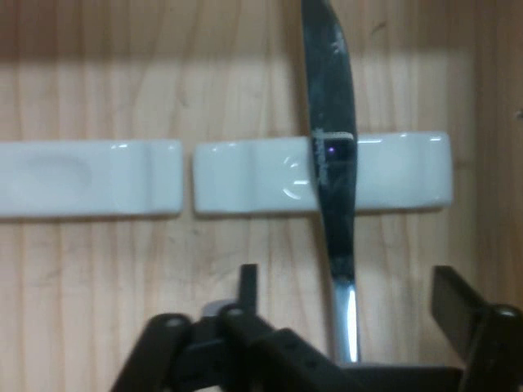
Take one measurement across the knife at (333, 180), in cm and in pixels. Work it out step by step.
Physical size ≈ 1.8 cm
Edge pixels: (314, 182), (356, 179)
Size in pixels = √((356 - 314)² + (182 - 179)²) = 42 px
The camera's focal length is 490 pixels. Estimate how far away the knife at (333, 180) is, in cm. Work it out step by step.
Depth = focal length · physical size / size in pixels = 490 · 1.8 / 42 = 21.0 cm
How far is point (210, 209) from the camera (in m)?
0.219
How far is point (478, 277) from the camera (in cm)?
22.2
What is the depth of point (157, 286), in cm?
22.7
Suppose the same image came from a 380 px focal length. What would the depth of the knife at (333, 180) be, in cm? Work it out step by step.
Depth = focal length · physical size / size in pixels = 380 · 1.8 / 42 = 16.3 cm
